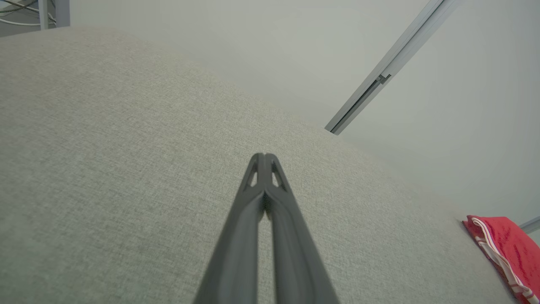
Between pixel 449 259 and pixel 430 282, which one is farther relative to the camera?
pixel 449 259

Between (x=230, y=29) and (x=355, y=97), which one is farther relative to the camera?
(x=355, y=97)

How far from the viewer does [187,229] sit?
16.3 centimetres

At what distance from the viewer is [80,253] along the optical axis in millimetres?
124

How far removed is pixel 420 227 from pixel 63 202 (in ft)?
1.437

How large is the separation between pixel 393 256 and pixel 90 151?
33.8cm

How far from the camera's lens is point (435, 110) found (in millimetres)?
687

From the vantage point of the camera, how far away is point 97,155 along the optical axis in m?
0.170

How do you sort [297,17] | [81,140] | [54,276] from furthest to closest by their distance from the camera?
[297,17] → [81,140] → [54,276]

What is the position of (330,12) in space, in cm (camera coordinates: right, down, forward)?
(17.3, -37.6, 57.4)

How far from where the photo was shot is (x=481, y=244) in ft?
1.254

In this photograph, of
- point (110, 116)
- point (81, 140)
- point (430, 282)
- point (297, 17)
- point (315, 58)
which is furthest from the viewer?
point (315, 58)

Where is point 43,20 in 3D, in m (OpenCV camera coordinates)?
(-0.851, -0.470, 0.720)

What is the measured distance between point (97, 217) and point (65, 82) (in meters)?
0.166

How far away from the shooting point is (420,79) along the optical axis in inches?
25.15

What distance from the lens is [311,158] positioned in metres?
0.319

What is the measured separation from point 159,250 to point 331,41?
664 mm

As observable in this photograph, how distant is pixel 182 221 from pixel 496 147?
1.076 meters

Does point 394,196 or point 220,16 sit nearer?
point 394,196

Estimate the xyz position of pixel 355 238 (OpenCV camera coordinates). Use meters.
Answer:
(0.102, 0.109, 0.240)

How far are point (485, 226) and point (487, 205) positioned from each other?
2.432ft

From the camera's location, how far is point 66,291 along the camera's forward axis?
0.109m

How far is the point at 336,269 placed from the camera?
200 mm
